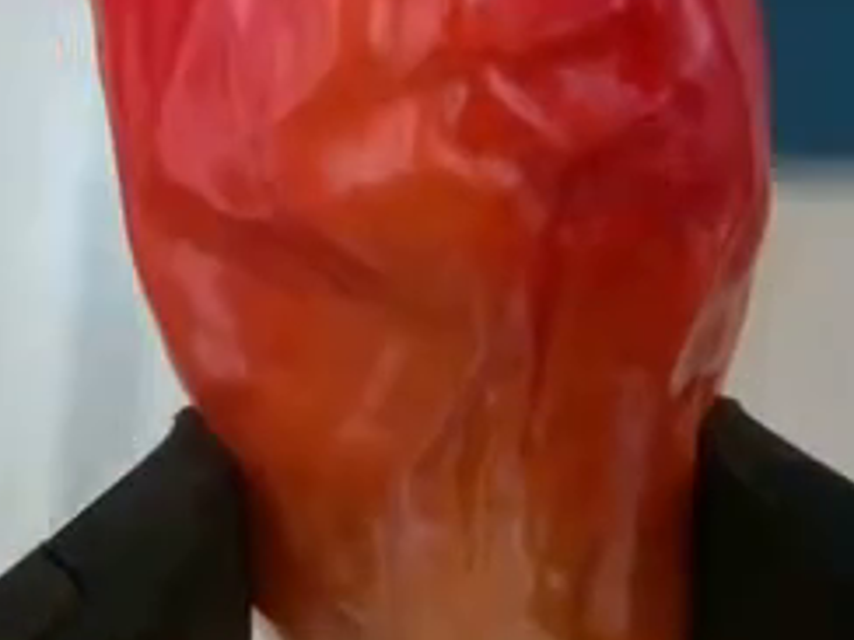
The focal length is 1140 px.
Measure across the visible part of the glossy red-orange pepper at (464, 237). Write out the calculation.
Real size: about 5.1 cm
Opposite edges: (131, 237), (761, 237)
Size in pixels = 761 - 131 = 630 px
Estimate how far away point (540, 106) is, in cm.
8.0
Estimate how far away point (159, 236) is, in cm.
9.2
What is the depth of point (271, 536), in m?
0.094
